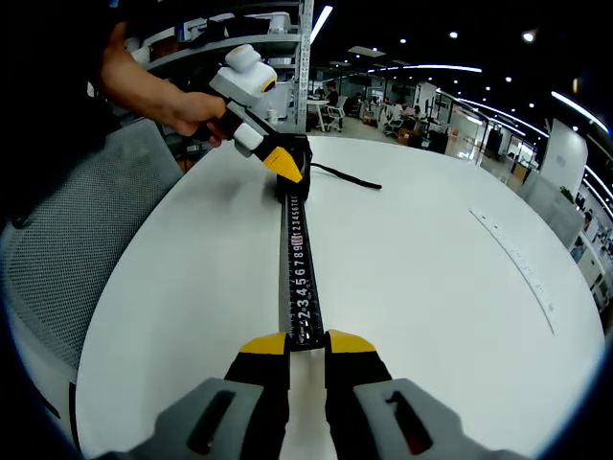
Judging by depth only, is the point at (367, 105) nearer to the viewer than the point at (298, 340)? Return a boolean.
False
Who's closer to the camera, the point at (369, 131) or the point at (307, 394)?
The point at (307, 394).
The point at (210, 361) or the point at (322, 79): which one is nearer the camera?
The point at (210, 361).
Q: distance between the point at (447, 298) and the point at (298, 340)?
15.4 centimetres.
